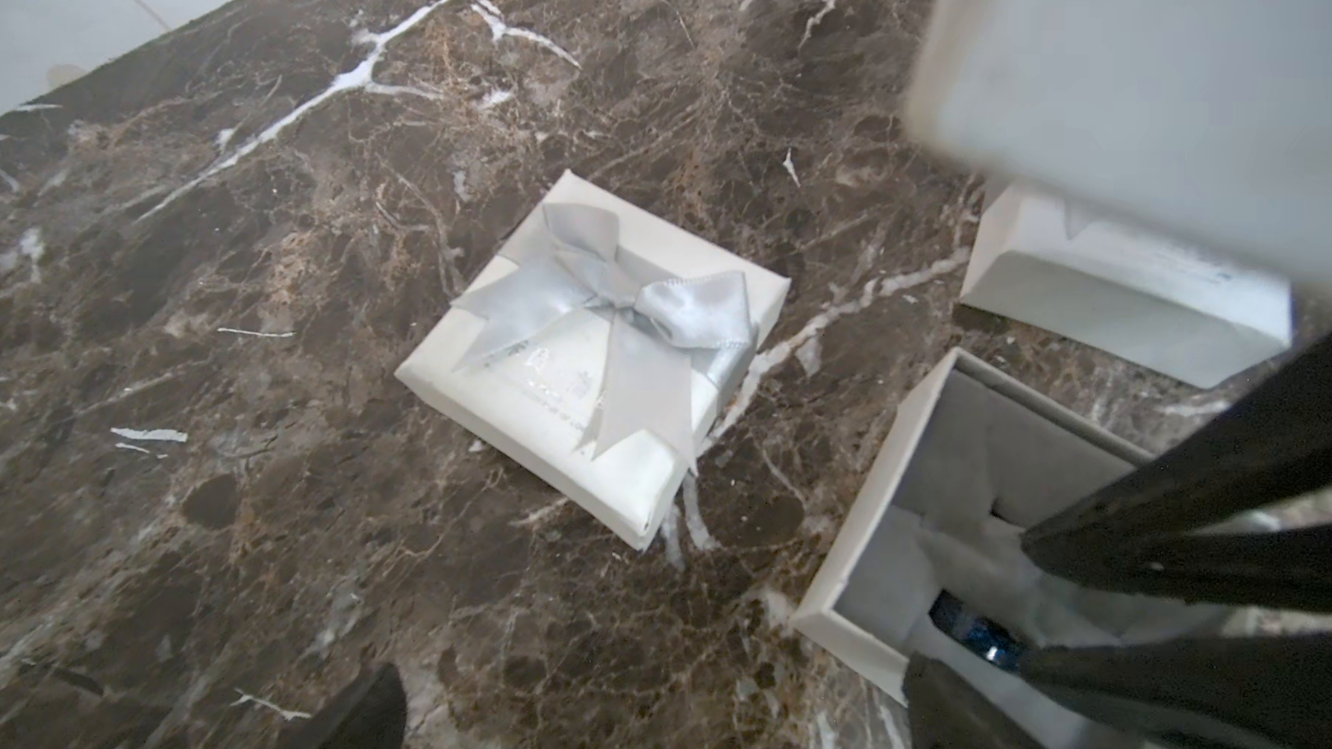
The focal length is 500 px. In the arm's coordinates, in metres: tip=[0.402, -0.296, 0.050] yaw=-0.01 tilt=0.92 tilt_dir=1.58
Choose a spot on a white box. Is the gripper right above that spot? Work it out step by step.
White box: at (1124, 289)
Spot straight below the gripper: (658, 681)
Offset right in the image ≈ 0.135 m
Offset up in the image ≈ 0.092 m
Image right, in the arm's axes = (cos(yaw), sin(yaw)) = (cos(-0.01), sin(-0.01)) = (1.000, -0.010)
Image up, in the arm's axes = (-sin(yaw), cos(yaw)) = (0.010, 1.000)
Move = offset right · image right + offset up · image up = 0.135 · (1.000, -0.010) + 0.092 · (0.010, 1.000) = (0.136, 0.091) m
Target = tip + move = (0.402, -0.296) + (0.136, 0.091) = (0.538, -0.205) m
Length of the move = √(0.136² + 0.091²) = 0.164 m
Lined up (within 0.02 m)? 0.164 ≥ 0.02, so no
